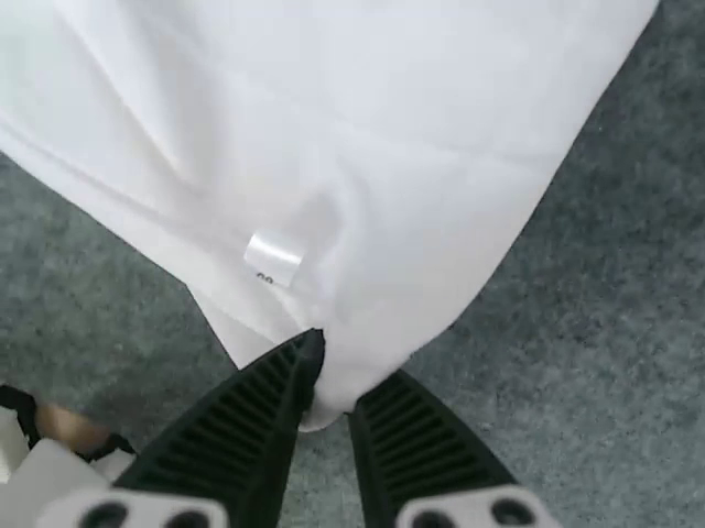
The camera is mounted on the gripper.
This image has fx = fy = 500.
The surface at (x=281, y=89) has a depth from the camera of 162 millimeters.
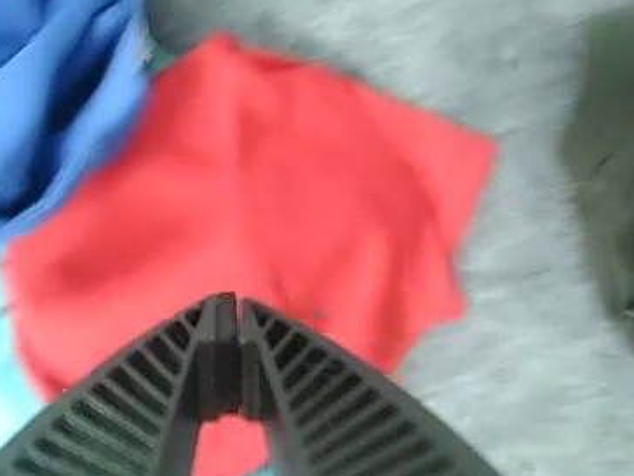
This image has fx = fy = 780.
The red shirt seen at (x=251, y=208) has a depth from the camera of 246 millimeters.
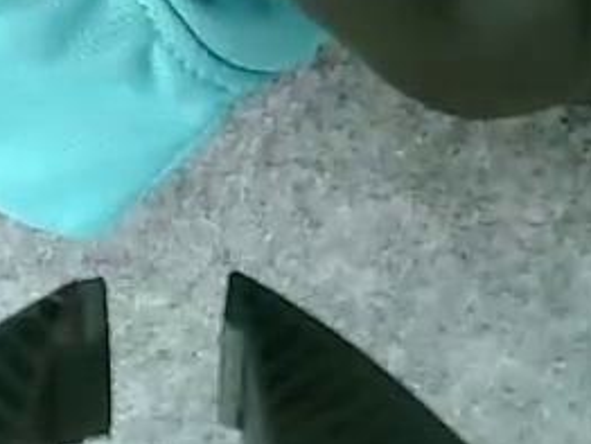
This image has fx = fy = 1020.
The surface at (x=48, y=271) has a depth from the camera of 198 millimeters.
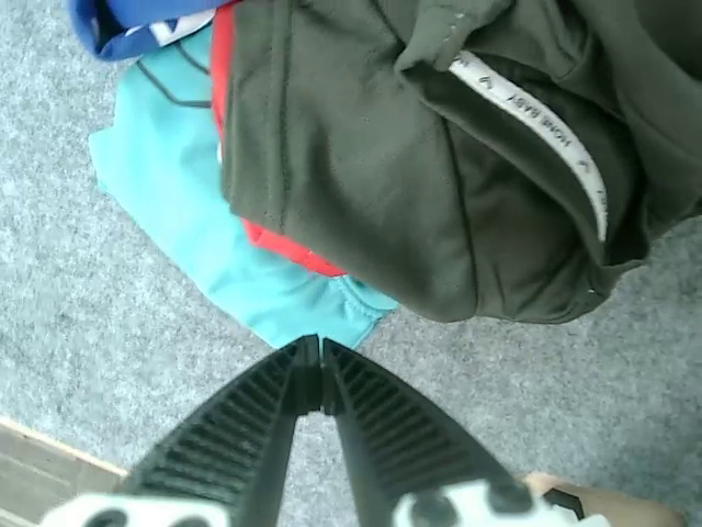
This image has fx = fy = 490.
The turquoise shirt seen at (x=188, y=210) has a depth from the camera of 220 millimeters.
